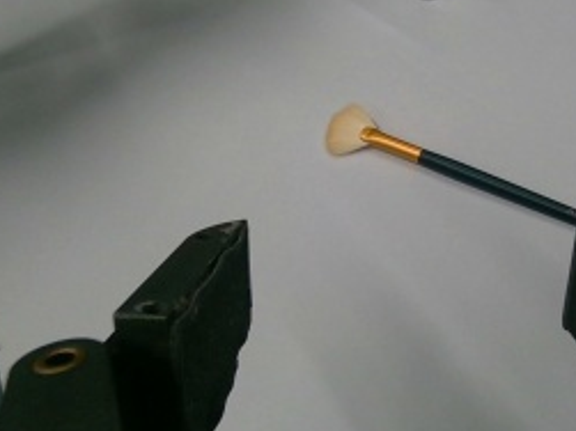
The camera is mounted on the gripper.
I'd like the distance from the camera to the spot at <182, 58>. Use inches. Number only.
13.8
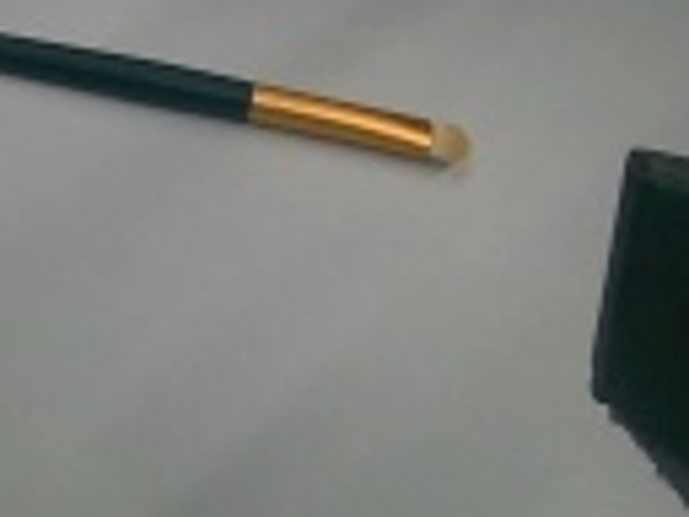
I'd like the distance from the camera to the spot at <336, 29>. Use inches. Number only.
9.9
